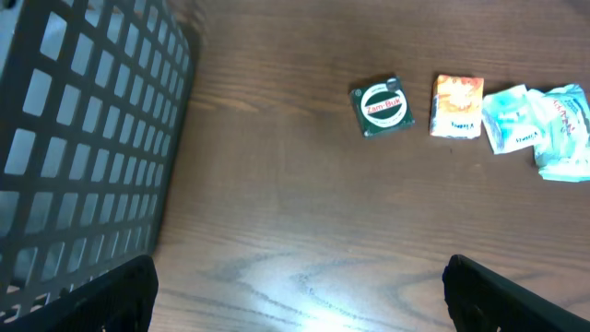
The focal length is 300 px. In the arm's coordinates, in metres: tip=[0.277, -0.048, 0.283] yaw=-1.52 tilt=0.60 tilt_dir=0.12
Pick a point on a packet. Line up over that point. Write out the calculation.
Packet: at (513, 124)
Where the gripper would land: (306, 226)
Offset right in the image ~ 0.244 m
Offset up in the image ~ 0.124 m
Image right, in the arm's axes = (cos(yaw), sin(yaw)) = (cos(-1.52), sin(-1.52)) = (0.051, -0.999)
Image up, in the arm's axes = (-sin(yaw), cos(yaw)) = (0.999, 0.051)
Move = offset right * image right + offset up * image up = 0.244 * (0.051, -0.999) + 0.124 * (0.999, 0.051) = (0.136, -0.237) m
Goal = tip + move = (0.277, -0.048) + (0.136, -0.237) = (0.413, -0.285) m
Distance to move = sqrt(0.136**2 + (-0.237)**2) = 0.273 m
Already lined up (within 0.02 m)? 0.273 >= 0.02, so no
